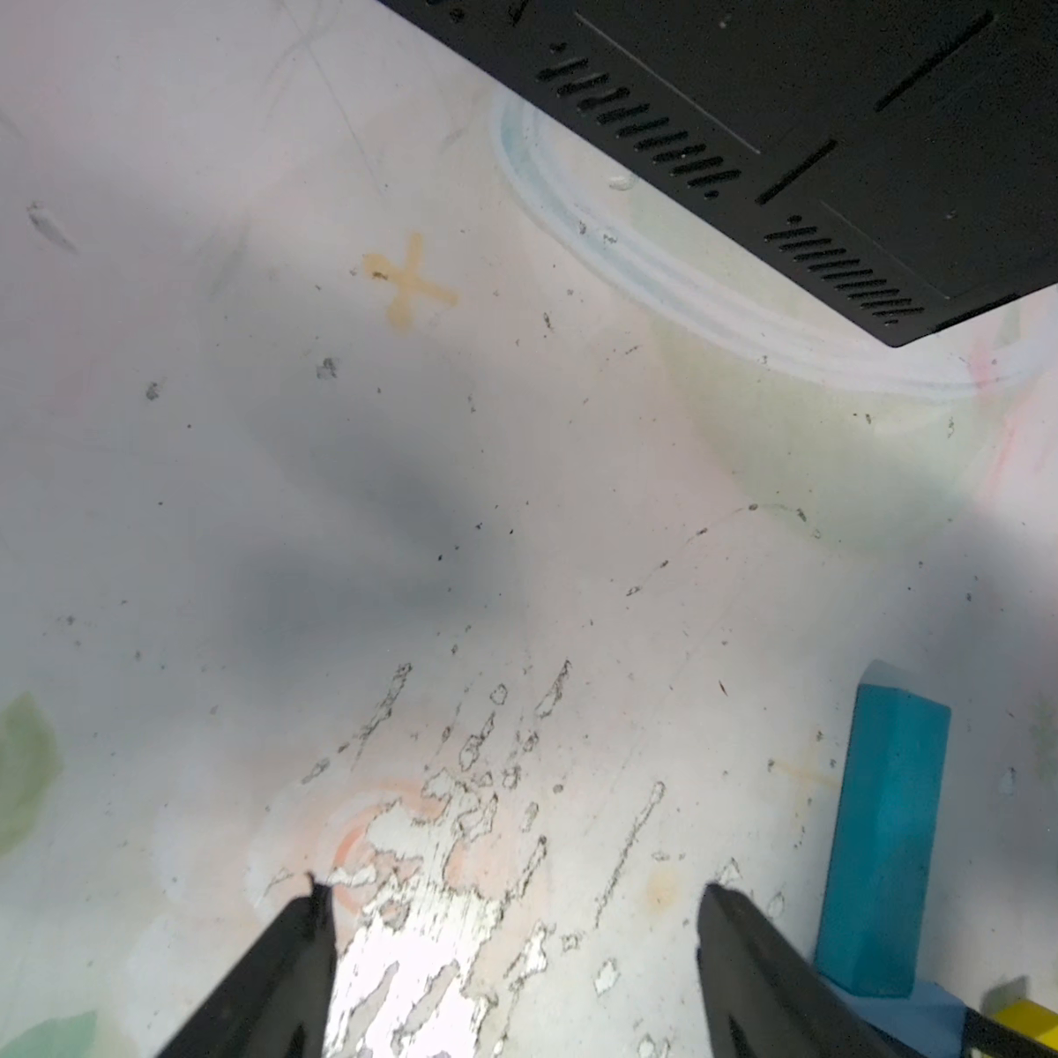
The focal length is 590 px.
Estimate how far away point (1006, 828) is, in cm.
23.5
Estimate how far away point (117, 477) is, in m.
0.125
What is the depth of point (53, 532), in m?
0.120
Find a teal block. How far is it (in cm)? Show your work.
Pixel: (896, 755)
Edge pixels: (835, 835), (931, 850)
Span in the image = √((931 - 835)² + (850 - 835)²) = 97 px
Physical span ≈ 3.0 cm
Depth = focal length × physical span / span in the image = 590 × 3.0 / 97 = 18.2 cm
